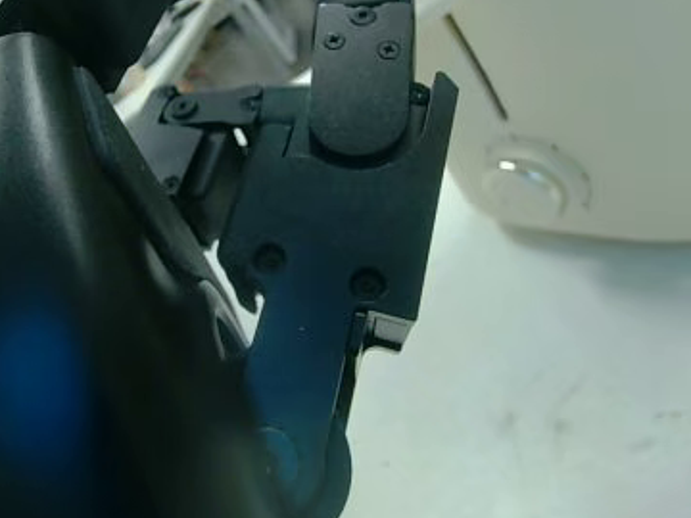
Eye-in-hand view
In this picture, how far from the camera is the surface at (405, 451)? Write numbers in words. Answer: Twenty-four centimetres.
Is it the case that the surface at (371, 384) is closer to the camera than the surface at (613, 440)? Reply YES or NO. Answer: NO.
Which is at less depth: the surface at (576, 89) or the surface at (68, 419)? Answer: The surface at (68, 419).
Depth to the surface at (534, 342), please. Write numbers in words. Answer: Twenty-four centimetres.
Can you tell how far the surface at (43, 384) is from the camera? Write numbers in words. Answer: Five centimetres.
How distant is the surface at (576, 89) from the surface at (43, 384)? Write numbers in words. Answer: Eighteen centimetres.
